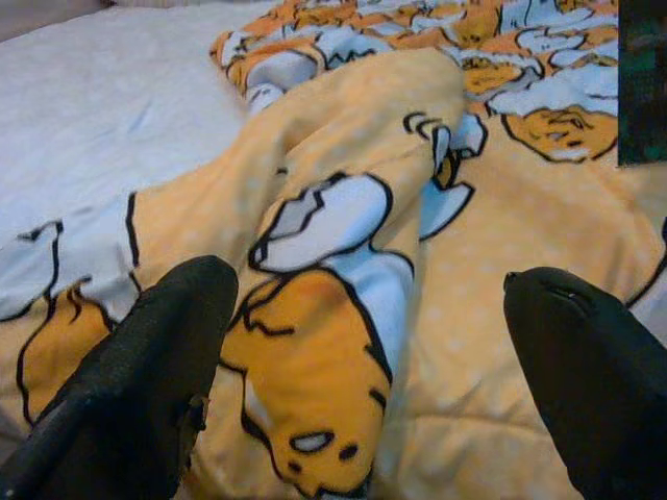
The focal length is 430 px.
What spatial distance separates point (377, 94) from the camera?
43.5 centimetres

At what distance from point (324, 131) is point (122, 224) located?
0.206m

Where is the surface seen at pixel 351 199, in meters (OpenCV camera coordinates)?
(0.012, -0.042, 0.340)

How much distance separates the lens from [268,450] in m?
0.285

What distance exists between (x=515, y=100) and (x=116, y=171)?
0.506 m

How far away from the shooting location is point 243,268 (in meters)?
0.333

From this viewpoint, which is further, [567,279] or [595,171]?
[595,171]

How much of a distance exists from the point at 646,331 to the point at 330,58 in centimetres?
54.0

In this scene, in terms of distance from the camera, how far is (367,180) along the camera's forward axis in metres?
0.354

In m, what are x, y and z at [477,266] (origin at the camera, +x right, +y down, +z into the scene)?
(0.109, 0.010, 0.332)

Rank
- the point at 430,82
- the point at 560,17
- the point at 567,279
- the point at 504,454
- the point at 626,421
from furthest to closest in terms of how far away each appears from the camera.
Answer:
the point at 560,17 > the point at 430,82 > the point at 504,454 > the point at 567,279 > the point at 626,421

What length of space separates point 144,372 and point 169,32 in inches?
48.12

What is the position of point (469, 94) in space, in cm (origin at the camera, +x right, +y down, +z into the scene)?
(18.0, -21.6, 58.2)

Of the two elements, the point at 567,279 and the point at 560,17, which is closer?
the point at 567,279

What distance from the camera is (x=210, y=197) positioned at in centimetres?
35.3

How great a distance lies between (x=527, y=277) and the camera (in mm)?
95

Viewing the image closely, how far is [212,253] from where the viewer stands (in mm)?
324

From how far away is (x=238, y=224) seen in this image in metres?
0.336

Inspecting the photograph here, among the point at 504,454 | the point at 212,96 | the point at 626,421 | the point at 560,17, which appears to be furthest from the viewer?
the point at 560,17

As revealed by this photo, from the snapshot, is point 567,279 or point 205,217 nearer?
point 567,279

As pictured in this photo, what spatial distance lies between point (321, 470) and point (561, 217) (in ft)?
0.898

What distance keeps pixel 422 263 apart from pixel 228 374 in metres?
0.169

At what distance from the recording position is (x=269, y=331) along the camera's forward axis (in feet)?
0.968
